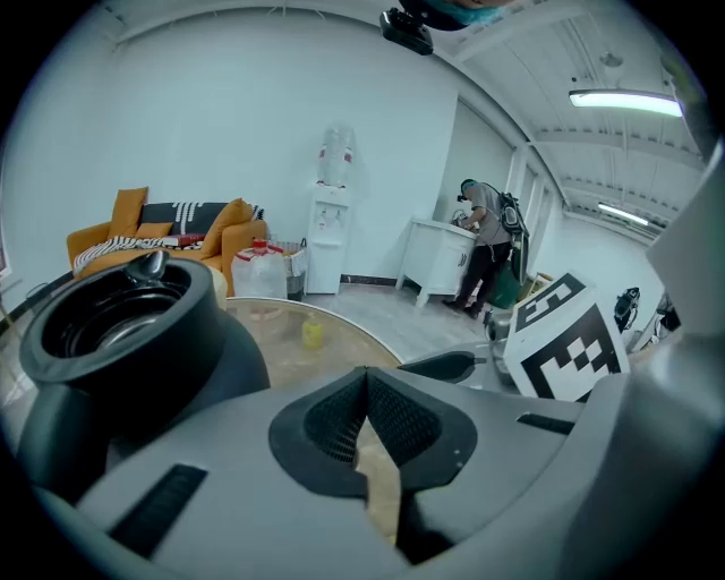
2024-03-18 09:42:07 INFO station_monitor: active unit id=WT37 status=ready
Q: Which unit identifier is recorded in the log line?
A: WT37
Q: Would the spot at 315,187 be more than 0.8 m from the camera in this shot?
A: yes
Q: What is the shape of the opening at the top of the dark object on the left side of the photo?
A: The opening is round.
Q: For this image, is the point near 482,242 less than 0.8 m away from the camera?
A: no
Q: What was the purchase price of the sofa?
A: The photo cannot tell.
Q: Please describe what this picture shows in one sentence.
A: A fisheye view from a gripper shows a white-walled room with an orange sofa, a water dispenser, a round table, and a person wearing a backpack who is standing at a white cabinet.
